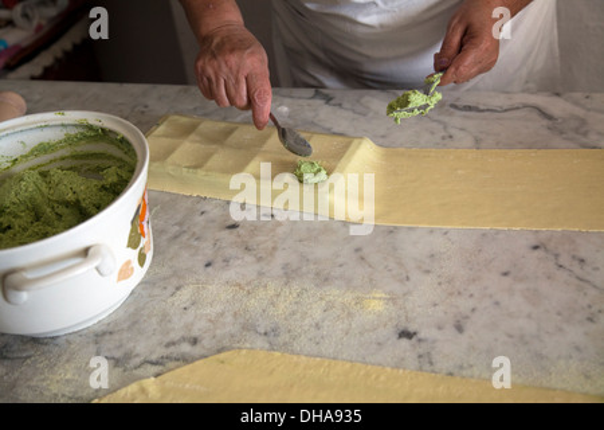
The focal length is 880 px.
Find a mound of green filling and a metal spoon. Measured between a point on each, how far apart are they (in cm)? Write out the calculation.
Mound of green filling: at (415, 101), depth ~ 100.1 cm
Metal spoon: at (426, 92), depth ~ 107.7 cm
Gap in the image plane ~ 3.1 cm
Depth gap = 107.7 - 100.1 = 7.6 cm
Distance = sqrt(gap in the image plane**2 + depth gap**2) = sqrt(3.1**2 + 7.6**2) = 8.2 cm
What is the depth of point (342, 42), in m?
1.179
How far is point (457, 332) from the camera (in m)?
0.811
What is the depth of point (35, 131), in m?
0.899
